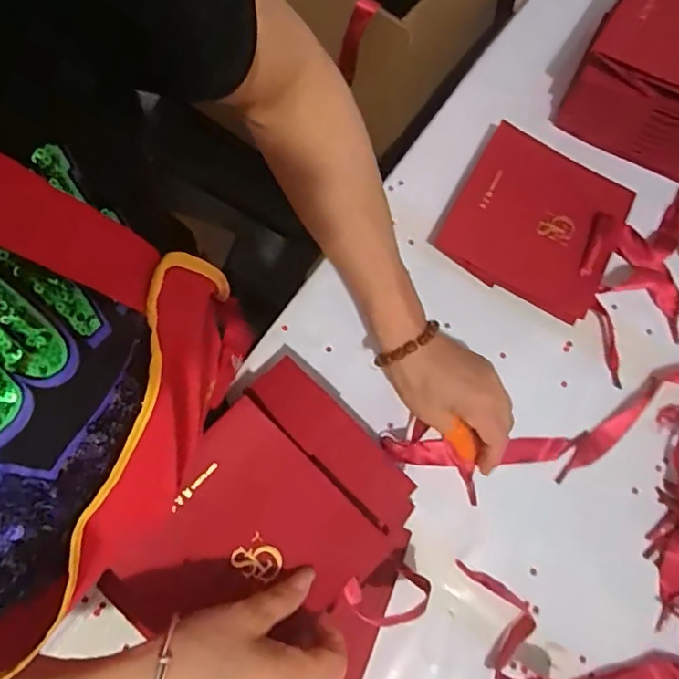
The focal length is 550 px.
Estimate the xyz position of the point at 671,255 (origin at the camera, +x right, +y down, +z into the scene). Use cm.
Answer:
(29.3, -7.4, 48.5)

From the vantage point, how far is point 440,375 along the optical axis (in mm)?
385

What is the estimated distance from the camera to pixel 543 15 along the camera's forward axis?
556mm

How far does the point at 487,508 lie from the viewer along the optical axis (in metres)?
0.434

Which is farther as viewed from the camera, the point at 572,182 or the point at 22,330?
the point at 572,182

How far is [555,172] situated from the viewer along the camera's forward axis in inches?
19.09

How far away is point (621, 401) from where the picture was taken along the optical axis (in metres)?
0.459

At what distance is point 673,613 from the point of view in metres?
0.414

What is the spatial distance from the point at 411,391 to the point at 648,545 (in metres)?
0.233

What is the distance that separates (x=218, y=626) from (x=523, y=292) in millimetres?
353

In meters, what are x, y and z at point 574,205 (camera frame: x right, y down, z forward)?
(0.204, -0.116, 0.476)

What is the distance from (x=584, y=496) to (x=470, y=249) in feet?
0.745

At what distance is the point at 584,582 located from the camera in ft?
1.396

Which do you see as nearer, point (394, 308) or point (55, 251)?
point (55, 251)

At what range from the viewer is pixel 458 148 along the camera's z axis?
0.525m

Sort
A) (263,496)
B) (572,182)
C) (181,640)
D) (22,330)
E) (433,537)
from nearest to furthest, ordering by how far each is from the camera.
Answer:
(22,330)
(181,640)
(263,496)
(433,537)
(572,182)

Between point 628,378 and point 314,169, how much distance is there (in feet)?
1.047

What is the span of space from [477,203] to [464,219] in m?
0.018

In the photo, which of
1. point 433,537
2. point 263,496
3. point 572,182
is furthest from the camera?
point 572,182

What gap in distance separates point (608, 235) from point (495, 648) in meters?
0.349

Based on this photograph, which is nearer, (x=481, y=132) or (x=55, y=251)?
(x=55, y=251)

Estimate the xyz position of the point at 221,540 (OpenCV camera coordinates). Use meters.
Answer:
(-0.079, 0.134, 0.366)

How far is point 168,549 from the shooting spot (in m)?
0.362
